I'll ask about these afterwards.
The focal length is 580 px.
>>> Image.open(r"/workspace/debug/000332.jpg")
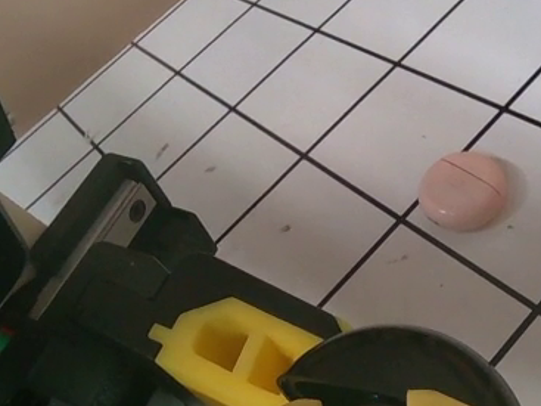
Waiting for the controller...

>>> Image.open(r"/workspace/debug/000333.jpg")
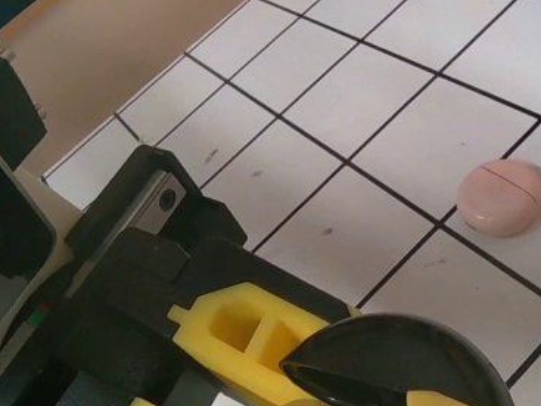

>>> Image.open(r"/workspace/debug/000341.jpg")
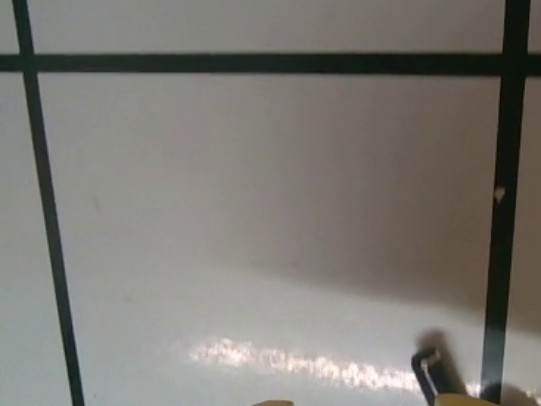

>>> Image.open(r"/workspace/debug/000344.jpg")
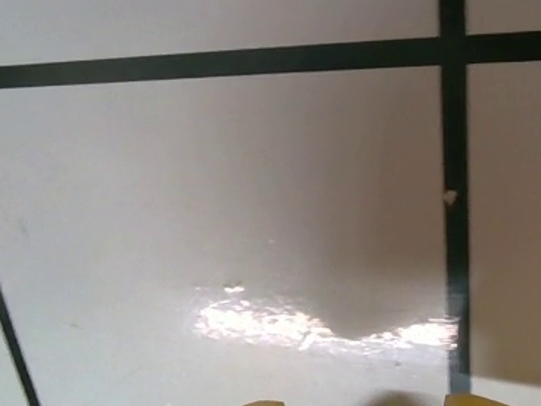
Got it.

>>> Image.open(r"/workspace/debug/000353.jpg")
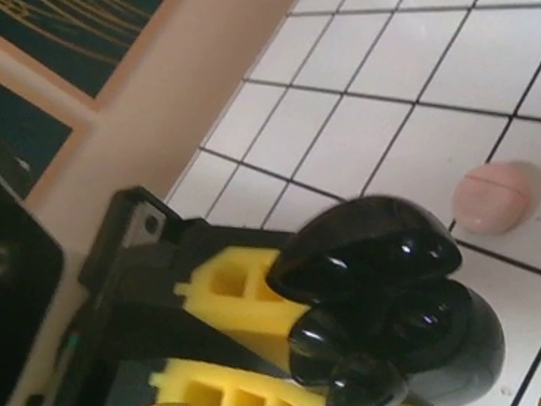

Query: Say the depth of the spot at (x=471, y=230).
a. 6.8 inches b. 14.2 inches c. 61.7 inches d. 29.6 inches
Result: b.
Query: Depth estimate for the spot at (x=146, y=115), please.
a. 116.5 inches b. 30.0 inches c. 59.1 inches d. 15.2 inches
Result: b.
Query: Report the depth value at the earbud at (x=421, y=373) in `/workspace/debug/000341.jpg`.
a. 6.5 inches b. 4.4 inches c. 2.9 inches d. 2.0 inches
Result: b.
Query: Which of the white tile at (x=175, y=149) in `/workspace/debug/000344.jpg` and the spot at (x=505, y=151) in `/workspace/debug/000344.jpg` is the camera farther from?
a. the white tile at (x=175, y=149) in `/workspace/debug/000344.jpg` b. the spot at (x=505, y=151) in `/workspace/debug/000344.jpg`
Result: a.
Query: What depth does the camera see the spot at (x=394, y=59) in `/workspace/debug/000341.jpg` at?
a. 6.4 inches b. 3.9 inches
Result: b.
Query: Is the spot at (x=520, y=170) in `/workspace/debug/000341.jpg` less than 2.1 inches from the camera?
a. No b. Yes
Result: a.
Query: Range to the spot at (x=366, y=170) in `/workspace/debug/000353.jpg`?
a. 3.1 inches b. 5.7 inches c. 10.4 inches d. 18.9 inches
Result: d.
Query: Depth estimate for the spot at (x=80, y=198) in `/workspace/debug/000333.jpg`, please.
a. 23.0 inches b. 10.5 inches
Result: a.
